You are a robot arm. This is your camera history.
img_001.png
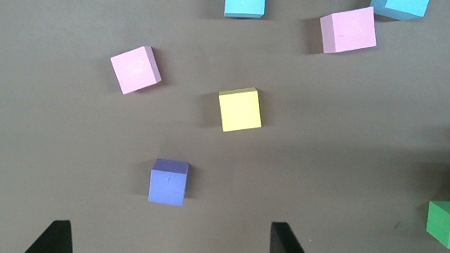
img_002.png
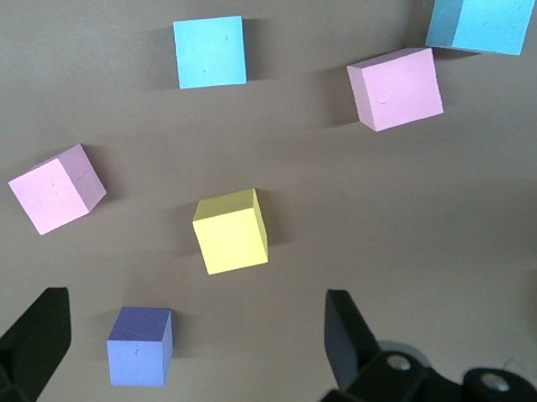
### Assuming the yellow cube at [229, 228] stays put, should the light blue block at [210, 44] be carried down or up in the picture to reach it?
down

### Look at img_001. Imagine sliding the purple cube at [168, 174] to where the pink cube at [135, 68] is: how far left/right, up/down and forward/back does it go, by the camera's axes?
5.2 centimetres to the left, then 17.8 centimetres up, then 2.7 centimetres back

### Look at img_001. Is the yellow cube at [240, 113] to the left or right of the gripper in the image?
right

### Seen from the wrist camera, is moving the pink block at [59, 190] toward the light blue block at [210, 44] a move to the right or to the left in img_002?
right

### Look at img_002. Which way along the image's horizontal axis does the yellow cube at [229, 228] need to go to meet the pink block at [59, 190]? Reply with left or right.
left

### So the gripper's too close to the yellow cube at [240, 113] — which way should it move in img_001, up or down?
down

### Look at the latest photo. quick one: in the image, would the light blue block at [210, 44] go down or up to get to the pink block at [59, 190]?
down

